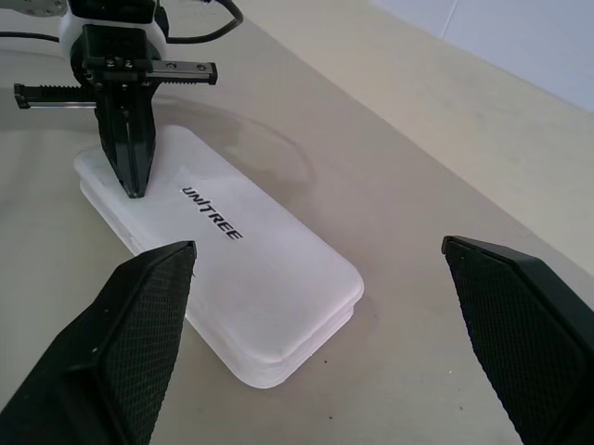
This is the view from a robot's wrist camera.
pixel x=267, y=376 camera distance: 0.176 meters
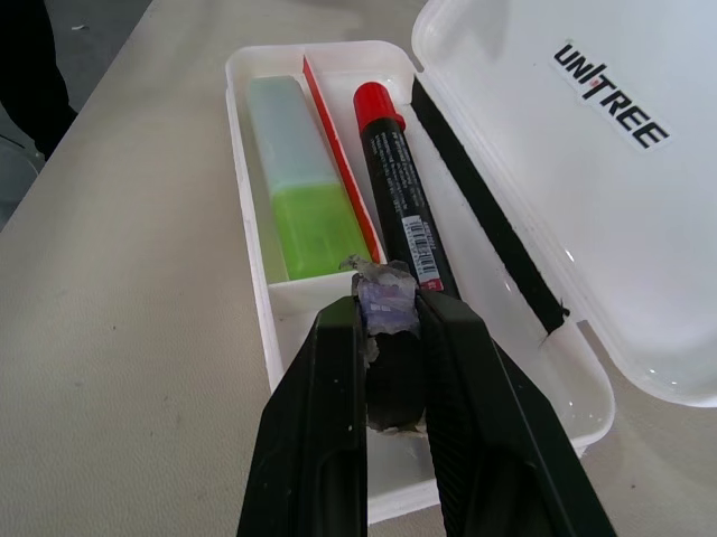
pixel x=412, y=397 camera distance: 0.086 meters
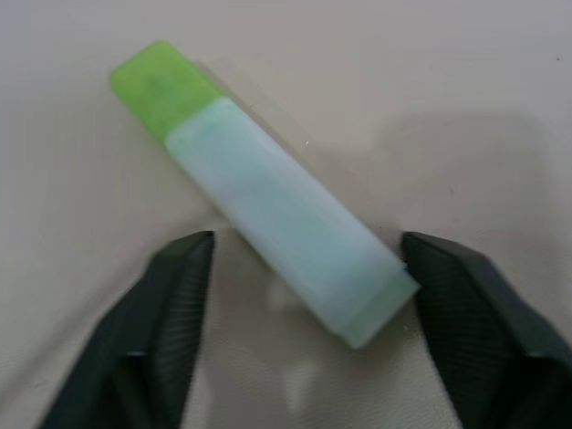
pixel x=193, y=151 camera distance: 0.098 meters
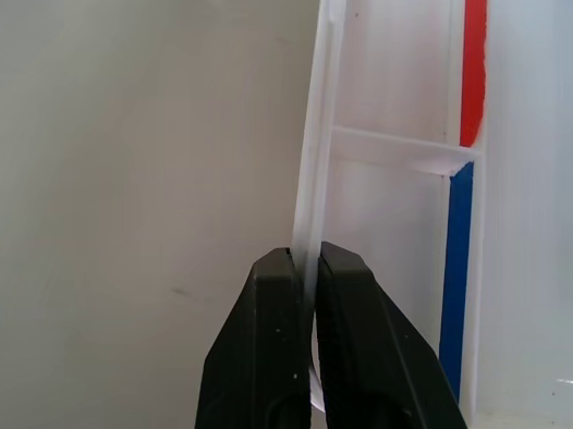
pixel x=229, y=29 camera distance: 0.141 meters
